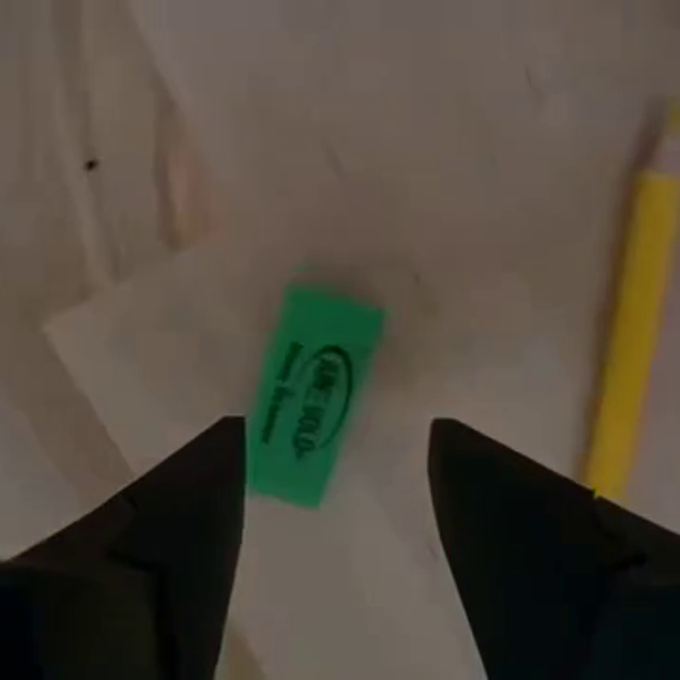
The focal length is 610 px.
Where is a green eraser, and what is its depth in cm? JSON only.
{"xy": [318, 395], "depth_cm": 12.5}
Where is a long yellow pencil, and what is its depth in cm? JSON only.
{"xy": [633, 312], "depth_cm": 12.2}
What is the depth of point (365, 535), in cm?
14.1
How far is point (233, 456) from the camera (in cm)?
9.0
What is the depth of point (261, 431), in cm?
12.8
